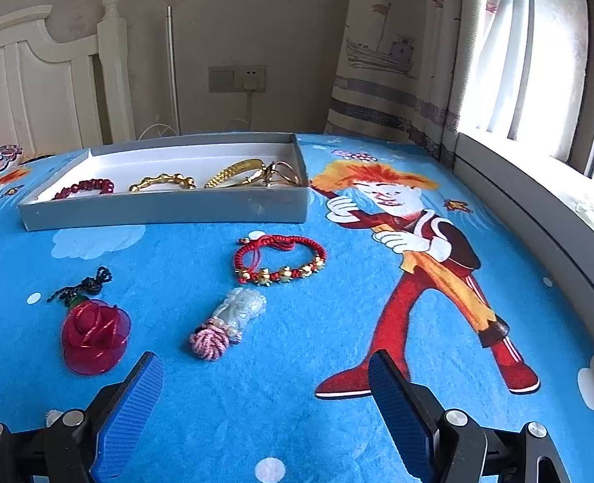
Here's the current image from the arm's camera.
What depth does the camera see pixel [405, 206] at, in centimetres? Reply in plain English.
The distance from the camera to pixel [405, 206] is 30.8 cm.

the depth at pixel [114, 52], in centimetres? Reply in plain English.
Pixel [114, 52] has a depth from the camera of 68.3 cm.

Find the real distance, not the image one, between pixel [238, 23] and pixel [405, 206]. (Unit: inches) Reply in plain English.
The actual distance between pixel [238, 23] and pixel [405, 206] is close to 32.5 in.

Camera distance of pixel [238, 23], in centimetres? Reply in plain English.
Pixel [238, 23] sits 75.7 cm from the camera.

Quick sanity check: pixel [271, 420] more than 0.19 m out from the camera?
nope

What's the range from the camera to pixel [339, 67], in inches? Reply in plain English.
The range from the camera to pixel [339, 67] is 26.6 in.

